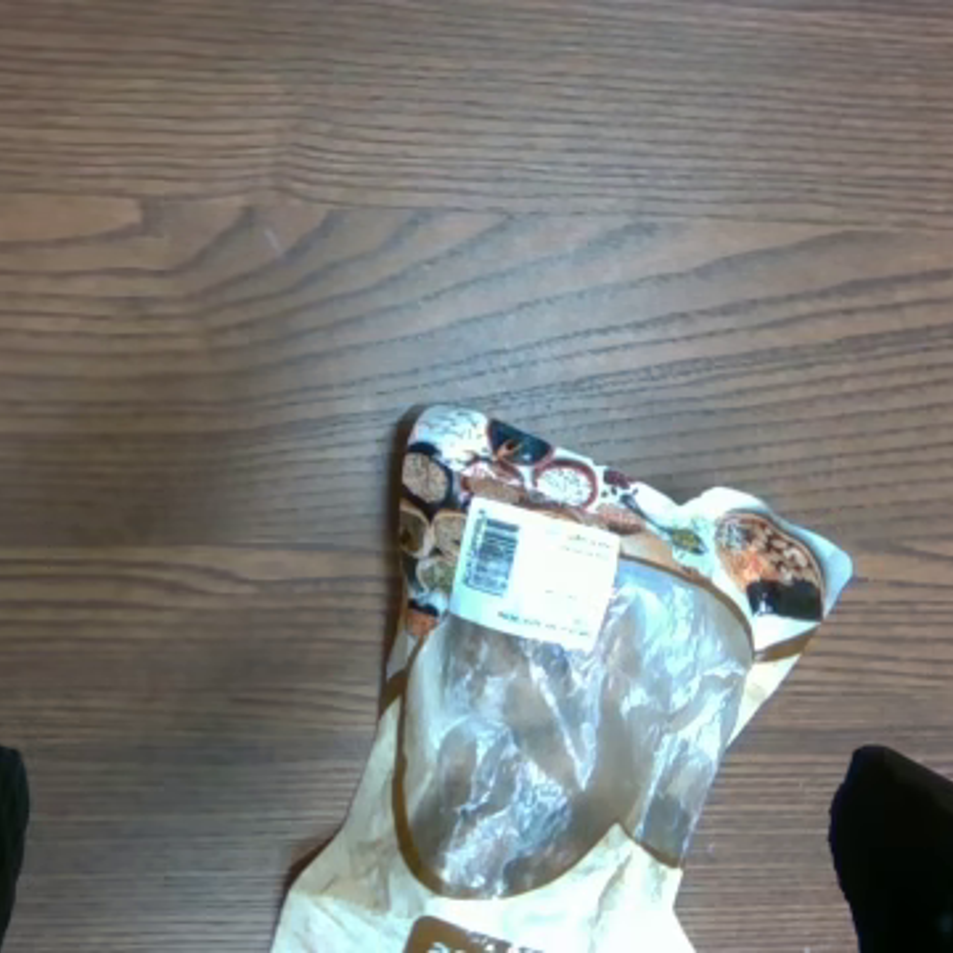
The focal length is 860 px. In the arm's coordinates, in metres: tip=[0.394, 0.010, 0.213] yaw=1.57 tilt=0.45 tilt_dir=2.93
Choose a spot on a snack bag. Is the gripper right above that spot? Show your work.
Snack bag: pixel (615, 610)
Going straight down, the gripper lands at: (359, 564)
Error right in the picture ≈ 0.079 m
Error up in the picture ≈ -0.010 m
Picture right, in the arm's axes = (cos(yaw), sin(yaw)) = (cos(1.57), sin(1.57)) = (0.001, 1.000)
Picture up, in the arm's axes = (-sin(yaw), cos(yaw)) = (-1.000, 0.001)
Move = error right × picture right + error up × picture up = 0.079 × (0.001, 1.000) + (-0.010) × (-1.000, 0.001) = (0.010, 0.079) m
Target = tip + move = (0.394, 0.010) + (0.010, 0.079) = (0.404, 0.089) m
Distance to move = √(0.010² + 0.079²) = 0.080 m
Lined up (within 0.02 m)? 0.080 ≥ 0.02, so no
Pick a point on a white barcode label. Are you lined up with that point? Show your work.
White barcode label: pixel (538, 559)
Going straight down, the gripper lands at: (359, 564)
Error right in the picture ≈ 0.054 m
Error up in the picture ≈ 0.006 m
Picture right, in the arm's axes = (cos(yaw), sin(yaw)) = (cos(1.57), sin(1.57)) = (0.001, 1.000)
Picture up, in the arm's axes = (-sin(yaw), cos(yaw)) = (-1.000, 0.001)
Move = error right × picture right + error up × picture up = 0.054 × (0.001, 1.000) + 0.006 × (-1.000, 0.001) = (-0.006, 0.054) m
Target = tip + move = (0.394, 0.010) + (-0.006, 0.054) = (0.388, 0.064) m
Distance to move = √((-0.006)² + 0.054²) = 0.054 m
Lined up (within 0.02 m)? 0.054 ≥ 0.02, so no
